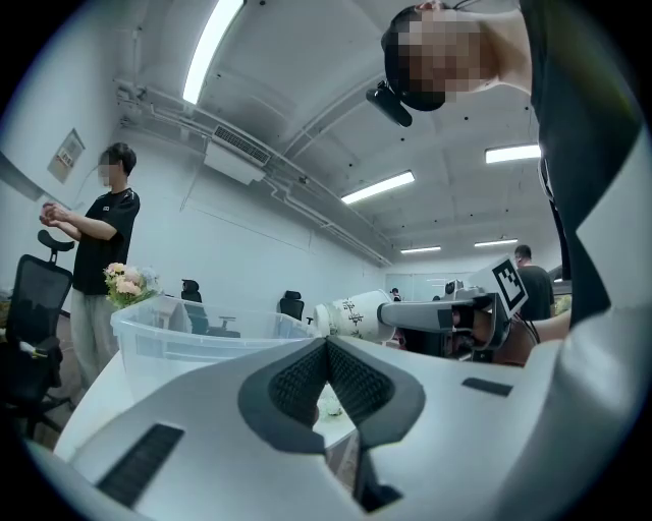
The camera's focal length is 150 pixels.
> 2 m: is the spot at pixel <455, 211> farther than that from the camera? Reply YES or NO.
YES
> Has the spot at pixel <314, 170> got more than 2.3 m of space between it and the camera? Reply YES or NO.
YES
> The spot at pixel <455, 211> is how far from the spot at pixel <431, 328>? (Unit: metres) Tell me briefly.
roughly 5.08 m
> The spot at pixel <305, 247> from the spot at pixel <300, 331>, distance? (Unit: metres) Tell me briefly.
Best guess: 2.95 m.
> Say how far the spot at pixel <314, 170> is from the spot at pixel <230, 208>. (Unit: metres) Tell me briefly.
Roughly 1.84 m.
> What is the distance between the camera and the spot at pixel <382, 265>? (Unit: metres) Tell me briefly.
6.11 m from the camera.
